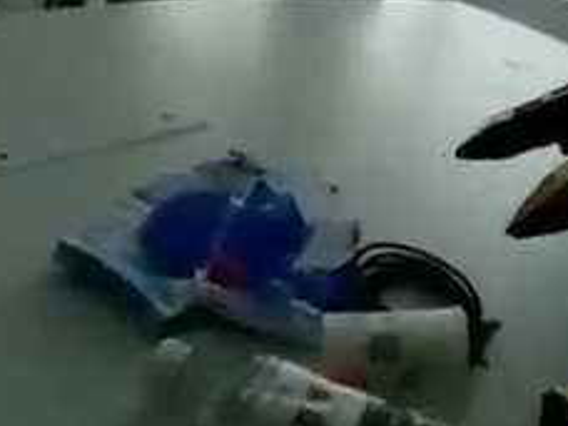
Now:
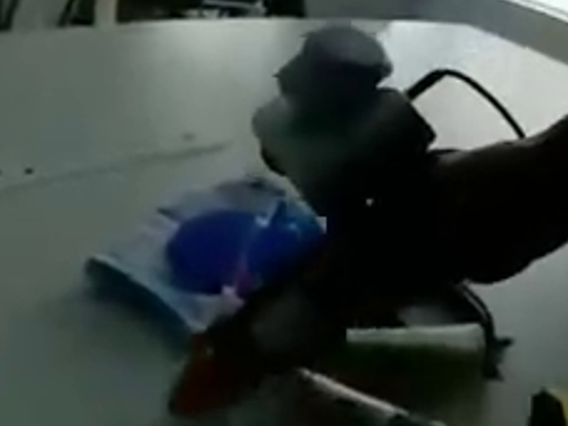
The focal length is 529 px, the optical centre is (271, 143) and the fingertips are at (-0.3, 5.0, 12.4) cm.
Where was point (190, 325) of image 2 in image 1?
[161, 310]
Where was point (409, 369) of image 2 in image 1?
[388, 356]
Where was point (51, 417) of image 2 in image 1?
[24, 410]
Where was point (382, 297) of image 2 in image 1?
[363, 280]
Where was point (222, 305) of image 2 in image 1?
[194, 289]
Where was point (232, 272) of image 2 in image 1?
[205, 255]
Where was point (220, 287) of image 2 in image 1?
[192, 271]
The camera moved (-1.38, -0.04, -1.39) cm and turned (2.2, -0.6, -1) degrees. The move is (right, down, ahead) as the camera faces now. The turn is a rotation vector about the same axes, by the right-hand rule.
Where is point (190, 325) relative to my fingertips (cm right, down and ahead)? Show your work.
Same point in image 1: (161, 310)
Lens distortion: too large to triangulate
Depth by eye: about 33.4 cm
Right of the camera: about -5.3 cm
Down from the camera: about 12.1 cm
Offset = (right, down, depth) - fingertips = (-5.3, 12.1, 33.4) - (-0.3, 5.0, 12.4) = (-5.0, 7.1, 21.0) cm
If I closed now, would that point be between the fingertips? no
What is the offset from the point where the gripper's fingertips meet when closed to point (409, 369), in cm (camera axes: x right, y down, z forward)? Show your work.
Same point in image 1: (388, 356)
Lens distortion: too large to triangulate
Depth by eye: about 32.6 cm
Right of the camera: about 9.4 cm
Down from the camera: about 15.4 cm
Offset = (right, down, depth) - fingertips = (9.4, 15.4, 32.6) - (-0.3, 5.0, 12.4) = (9.7, 10.4, 20.2) cm
If I closed now, would that point be between the fingertips? no
